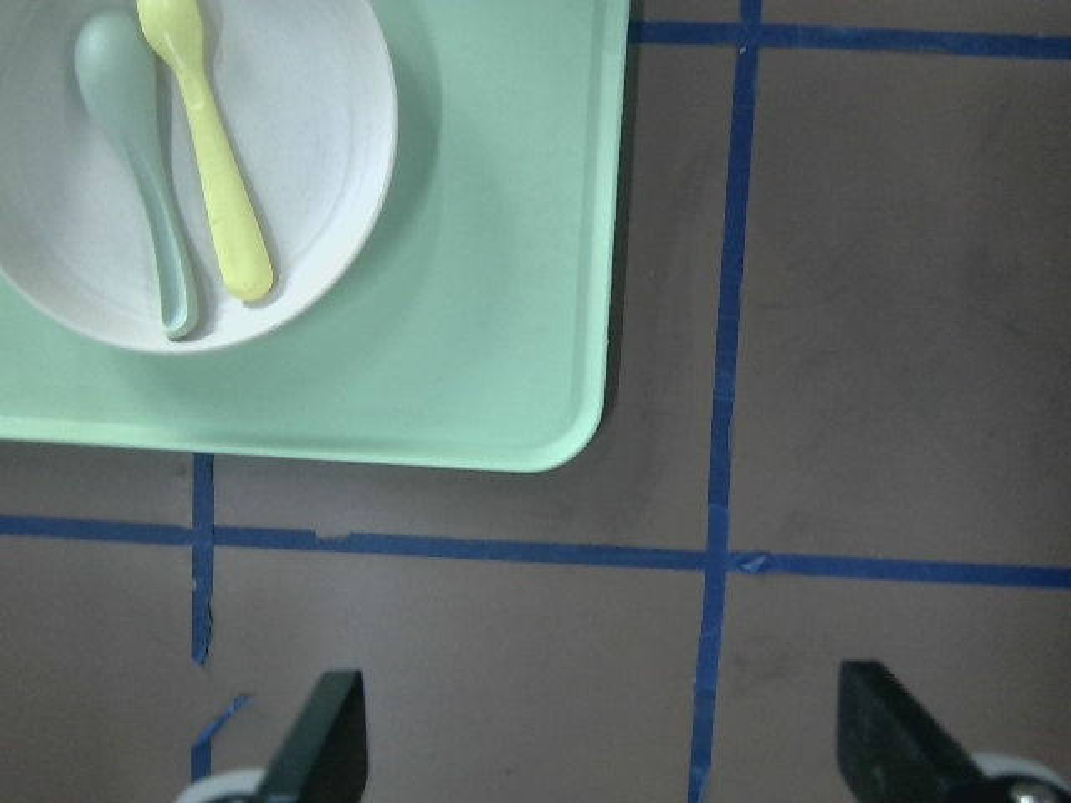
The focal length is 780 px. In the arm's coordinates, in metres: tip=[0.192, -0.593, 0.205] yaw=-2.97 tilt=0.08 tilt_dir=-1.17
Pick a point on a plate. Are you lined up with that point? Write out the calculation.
Plate: pixel (303, 76)
Going straight down, the gripper lands at: (577, 516)
Error right in the picture ≈ -0.118 m
Error up in the picture ≈ 0.201 m
Picture right, in the arm's axes = (cos(yaw), sin(yaw)) = (cos(-2.97), sin(-2.97)) = (-0.985, -0.171)
Picture up, in the arm's axes = (-sin(yaw), cos(yaw)) = (0.171, -0.985)
Move = error right · picture right + error up · picture up = -0.118 · (-0.985, -0.171) + 0.201 · (0.171, -0.985) = (0.151, -0.178) m
New position = tip + move = (0.192, -0.593) + (0.151, -0.178) = (0.343, -0.771) m
Length of the move = √(0.151² + (-0.178)²) = 0.233 m
Lined up (within 0.02 m)? 0.233 ≥ 0.02, so no
